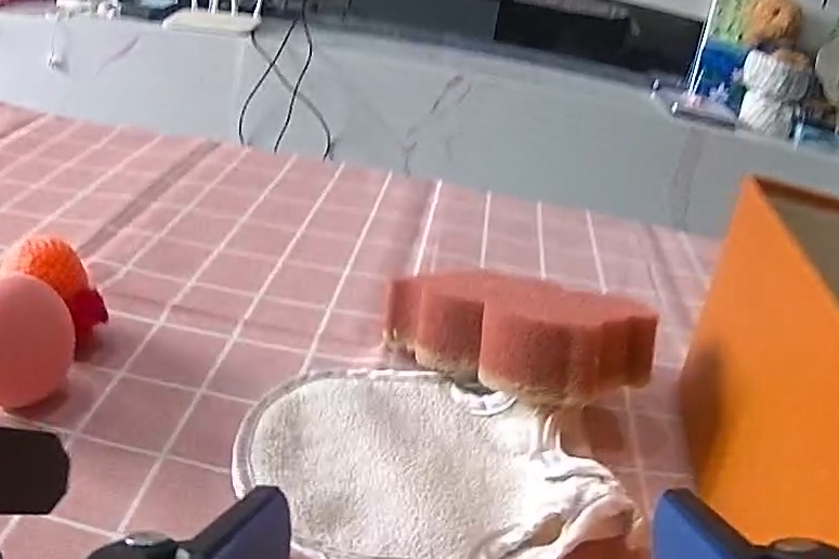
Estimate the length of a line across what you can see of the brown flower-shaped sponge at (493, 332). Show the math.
Real span: about 12.5 cm
Opposite edges: (385, 311), (652, 364)
Span in pixels = sqrt((652 - 385)^2 + (364 - 311)^2) = 272 px
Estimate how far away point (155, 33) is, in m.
1.51
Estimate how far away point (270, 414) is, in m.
0.32
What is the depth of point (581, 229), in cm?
58.4
